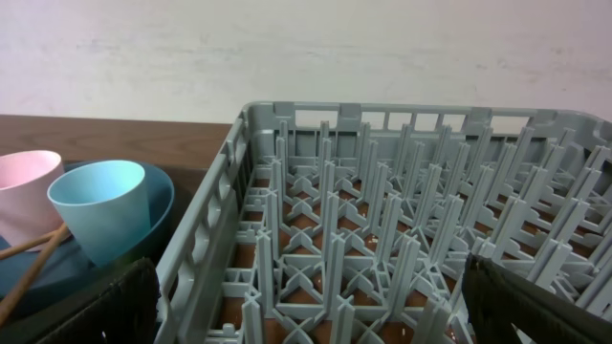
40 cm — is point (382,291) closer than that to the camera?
Yes

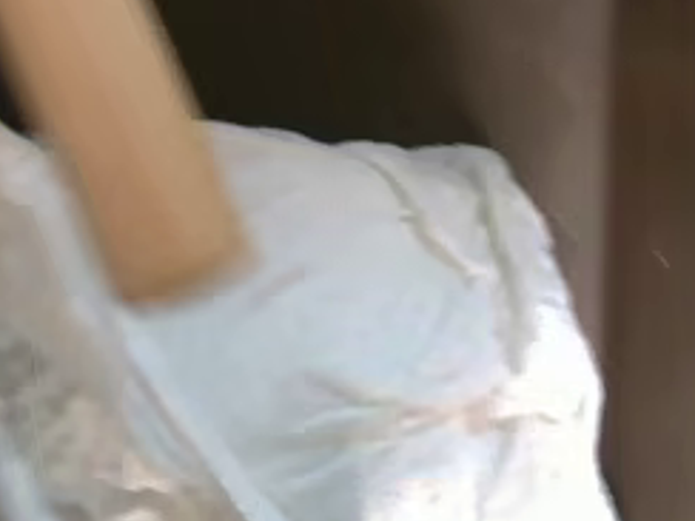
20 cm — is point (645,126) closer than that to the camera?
Yes

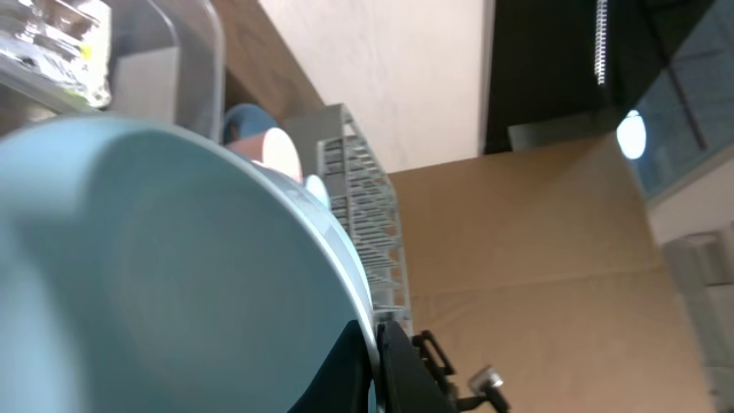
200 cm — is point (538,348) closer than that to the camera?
Yes

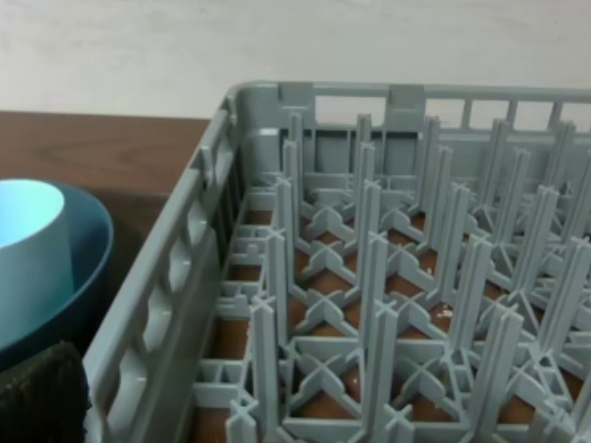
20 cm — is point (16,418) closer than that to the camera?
Yes

